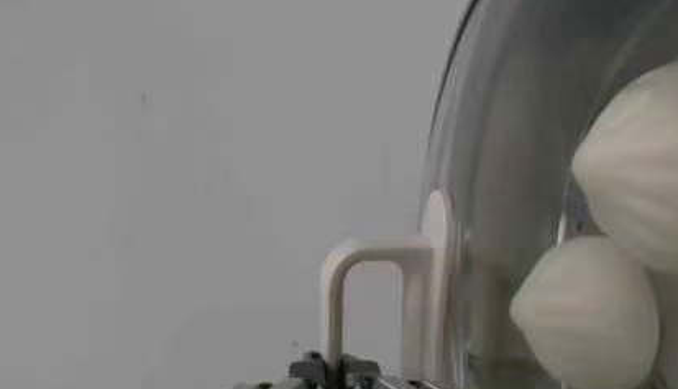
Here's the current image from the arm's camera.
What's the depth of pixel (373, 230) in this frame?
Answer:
Along the camera's viewing axis, pixel (373, 230) is 49.5 cm out.
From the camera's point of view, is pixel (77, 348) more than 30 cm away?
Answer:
Yes.
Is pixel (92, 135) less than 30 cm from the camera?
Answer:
No.
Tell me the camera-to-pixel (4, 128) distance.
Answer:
The distance between the lens and pixel (4, 128) is 47.2 cm.
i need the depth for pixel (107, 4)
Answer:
The distance from the camera to pixel (107, 4) is 47.1 cm.
